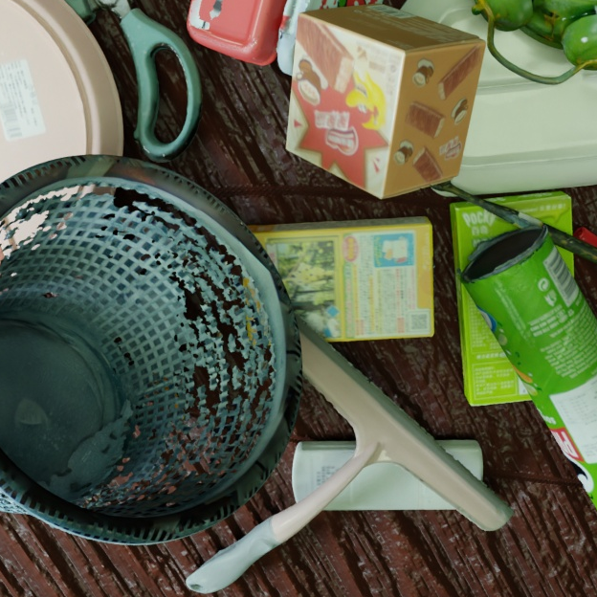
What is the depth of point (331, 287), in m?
0.635
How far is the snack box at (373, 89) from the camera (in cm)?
56.6
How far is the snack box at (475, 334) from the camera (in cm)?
65.9
